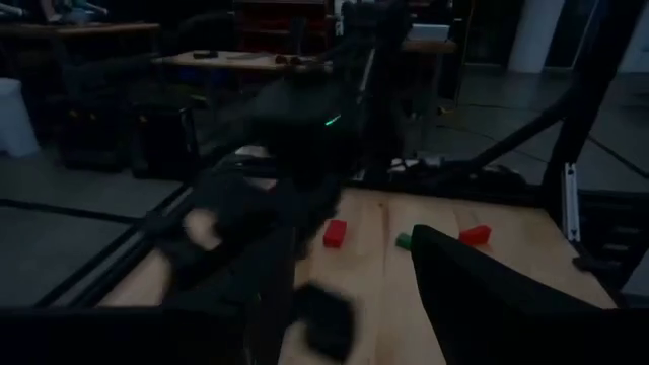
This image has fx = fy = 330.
(1) camera to the point at (x=444, y=123) distance pls
Solution: I'd estimate 3.72 metres.
(2) Which one is less deep in the scene, the point at (x=55, y=208) or the point at (x=606, y=114)?
Solution: The point at (x=55, y=208).
(3) The point at (x=624, y=304) is how far from the camera?
Solution: It's roughly 0.47 metres from the lens.
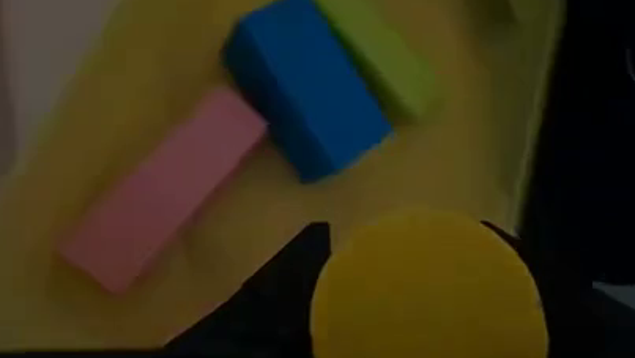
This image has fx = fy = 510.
(4) camera to the point at (x=103, y=131) distance pls
Solution: I'd estimate 0.18 metres.
(5) Which one is less deep in the scene, the point at (x=441, y=229) or the point at (x=70, y=338)?
Solution: The point at (x=441, y=229).
(6) The point at (x=396, y=302) is how far from the camera?
Solution: It's roughly 0.06 metres from the lens.
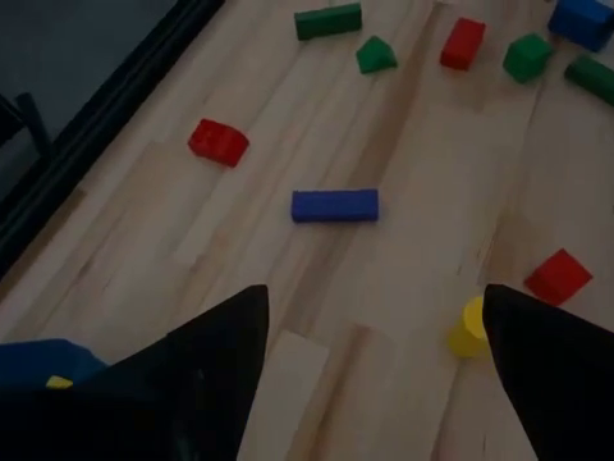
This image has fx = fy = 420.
(7) camera to the point at (x=563, y=287) distance pls
Solution: I'd estimate 0.28 metres.
(8) Which one is less deep in the scene, the point at (x=49, y=117) or the point at (x=342, y=35)?
Solution: The point at (x=342, y=35).
(9) The point at (x=504, y=37) is how far from the camera?
Solution: It's roughly 0.44 metres from the lens.
